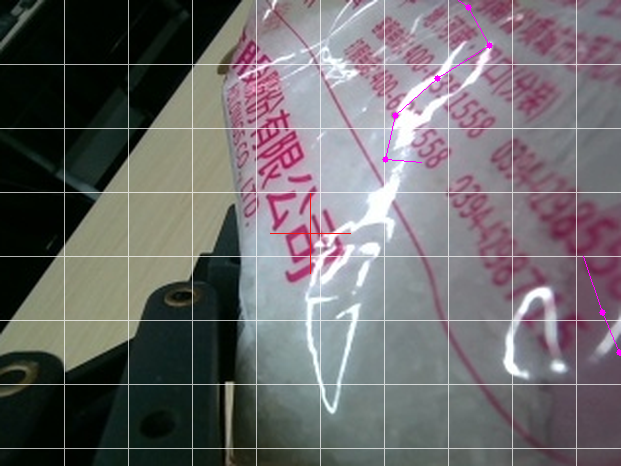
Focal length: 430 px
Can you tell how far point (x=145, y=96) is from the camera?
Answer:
109.1 cm.
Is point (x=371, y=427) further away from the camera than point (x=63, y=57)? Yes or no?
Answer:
no
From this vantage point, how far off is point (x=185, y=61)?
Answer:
111.8 cm, roughly.
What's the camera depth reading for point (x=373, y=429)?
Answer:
Maybe 6.1 cm.
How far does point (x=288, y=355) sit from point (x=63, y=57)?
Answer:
About 185.0 cm.
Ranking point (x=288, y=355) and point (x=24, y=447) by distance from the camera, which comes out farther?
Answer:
Farther: point (x=288, y=355)
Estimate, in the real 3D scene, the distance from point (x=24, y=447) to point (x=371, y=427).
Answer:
Close to 4.4 cm.
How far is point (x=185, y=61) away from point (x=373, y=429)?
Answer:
Just about 121.2 cm.
